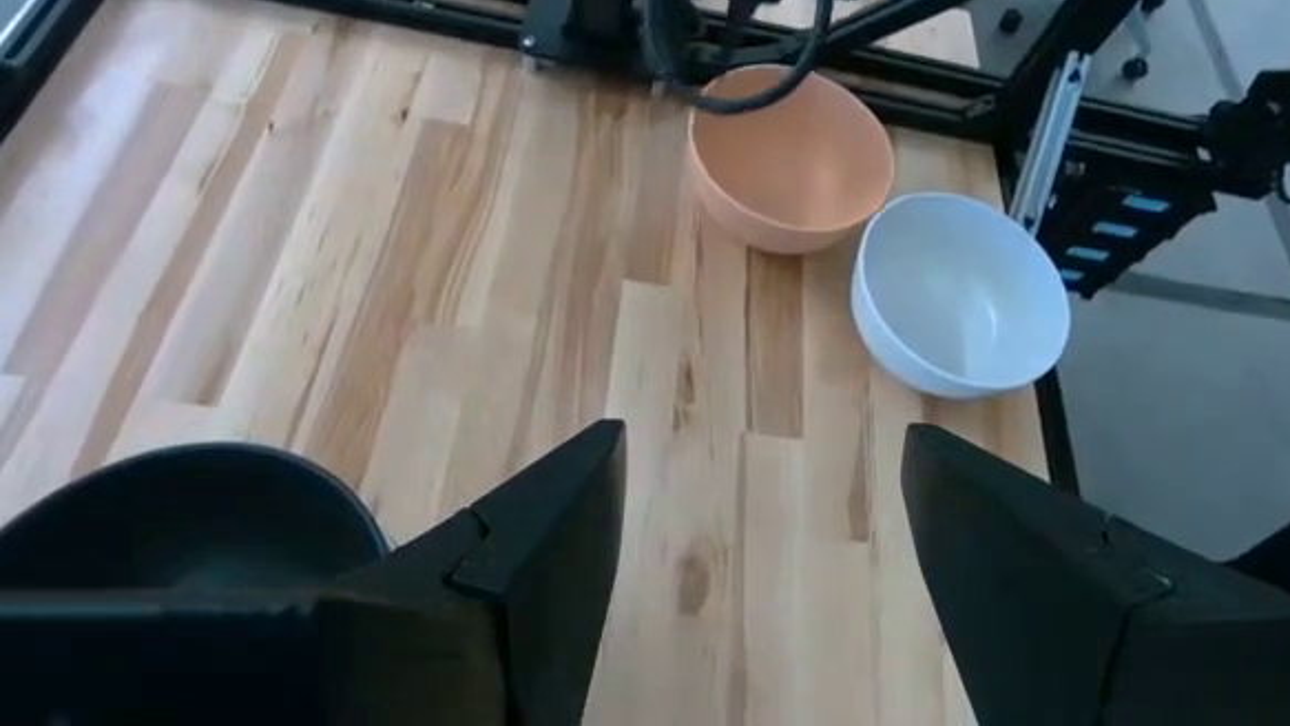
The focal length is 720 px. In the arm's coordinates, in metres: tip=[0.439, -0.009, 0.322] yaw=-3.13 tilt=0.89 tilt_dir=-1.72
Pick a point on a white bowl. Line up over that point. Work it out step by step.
White bowl: at (961, 308)
Going straight down, the gripper lands at: (617, 664)
Error right in the image ~ 0.232 m
Error up in the image ~ 0.238 m
Image right, in the arm's axes = (cos(yaw), sin(yaw)) = (cos(-3.13), sin(-3.13)) = (-1.000, -0.012)
Image up, in the arm's axes = (-sin(yaw), cos(yaw)) = (0.012, -1.000)
Move = error right * image right + error up * image up = 0.232 * (-1.000, -0.012) + 0.238 * (0.012, -1.000) = (-0.229, -0.241) m
Target = tip + move = (0.439, -0.009) + (-0.229, -0.241) = (0.210, -0.250) m
Length of the move = sqrt((-0.229)**2 + (-0.241)**2) = 0.332 m
Lined up before the move (within 0.02 m)? 0.332 >= 0.02, so no
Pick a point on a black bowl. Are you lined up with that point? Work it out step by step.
Black bowl: at (204, 516)
Going straight down, the gripper lands at: (617, 664)
Error right in the image ~ -0.177 m
Error up in the image ~ 0.040 m
Image right, in the arm's axes = (cos(yaw), sin(yaw)) = (cos(-3.13), sin(-3.13)) = (-1.000, -0.012)
Image up, in the arm's axes = (-sin(yaw), cos(yaw)) = (0.012, -1.000)
Move = error right * image right + error up * image up = -0.177 * (-1.000, -0.012) + 0.040 * (0.012, -1.000) = (0.177, -0.038) m
Target = tip + move = (0.439, -0.009) + (0.177, -0.038) = (0.616, -0.047) m
Length of the move = sqrt(0.177**2 + (-0.038)**2) = 0.181 m
Lined up (within 0.02 m)? 0.181 >= 0.02, so no
